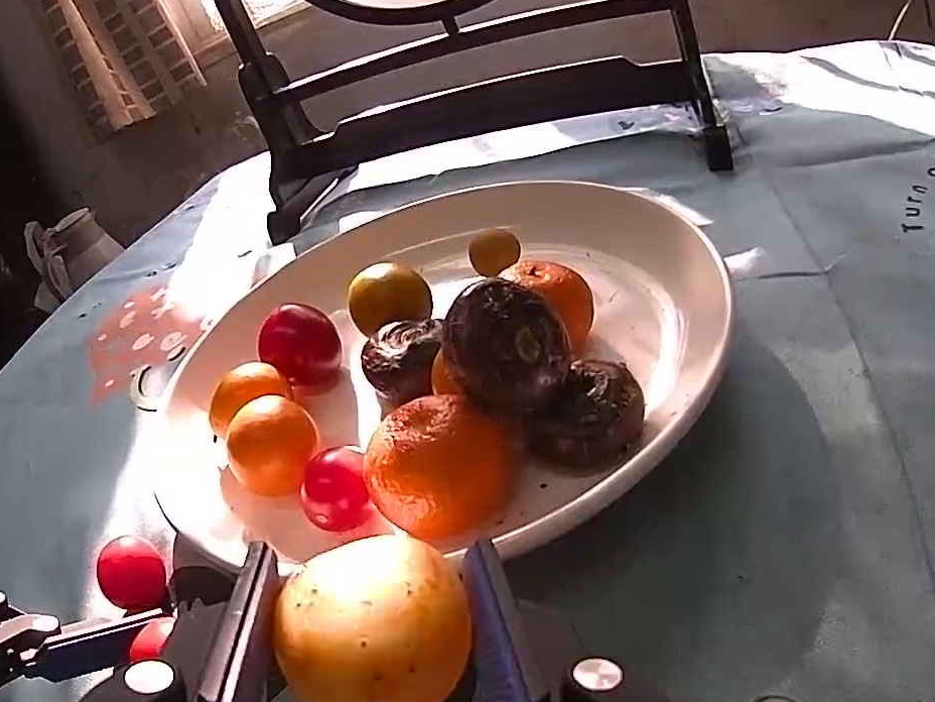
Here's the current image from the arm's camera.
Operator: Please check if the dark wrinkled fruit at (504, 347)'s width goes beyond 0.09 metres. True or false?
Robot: False
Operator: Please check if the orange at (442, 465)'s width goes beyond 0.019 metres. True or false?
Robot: True
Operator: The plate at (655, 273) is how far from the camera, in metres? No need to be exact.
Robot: About 0.25 metres
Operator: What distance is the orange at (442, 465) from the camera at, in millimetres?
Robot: About 180 millimetres
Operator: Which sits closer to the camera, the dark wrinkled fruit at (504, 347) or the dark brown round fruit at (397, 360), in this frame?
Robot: The dark wrinkled fruit
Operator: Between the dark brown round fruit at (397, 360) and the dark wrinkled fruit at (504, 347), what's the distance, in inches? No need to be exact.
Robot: About 3 inches
